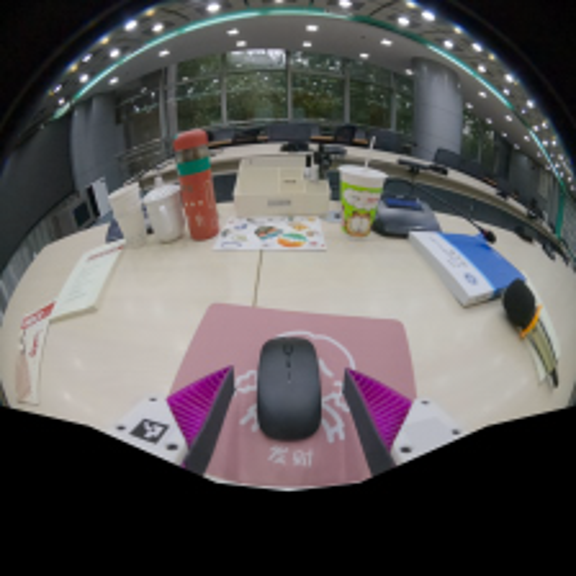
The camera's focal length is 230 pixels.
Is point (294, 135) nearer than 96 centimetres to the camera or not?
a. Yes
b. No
b. No
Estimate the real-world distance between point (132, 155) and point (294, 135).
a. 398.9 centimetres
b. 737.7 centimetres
a. 398.9 centimetres
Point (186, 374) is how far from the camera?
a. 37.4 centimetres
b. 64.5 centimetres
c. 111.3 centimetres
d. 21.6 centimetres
d. 21.6 centimetres
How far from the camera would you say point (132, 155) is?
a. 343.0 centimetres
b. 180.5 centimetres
a. 343.0 centimetres
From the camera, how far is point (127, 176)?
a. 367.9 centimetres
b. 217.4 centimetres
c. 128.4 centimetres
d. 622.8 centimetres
a. 367.9 centimetres
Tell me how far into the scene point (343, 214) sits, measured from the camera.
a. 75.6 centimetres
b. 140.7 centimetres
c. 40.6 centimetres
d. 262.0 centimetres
c. 40.6 centimetres
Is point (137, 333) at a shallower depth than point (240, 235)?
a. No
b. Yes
b. Yes
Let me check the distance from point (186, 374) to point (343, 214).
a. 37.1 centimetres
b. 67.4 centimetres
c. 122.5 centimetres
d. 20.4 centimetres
a. 37.1 centimetres
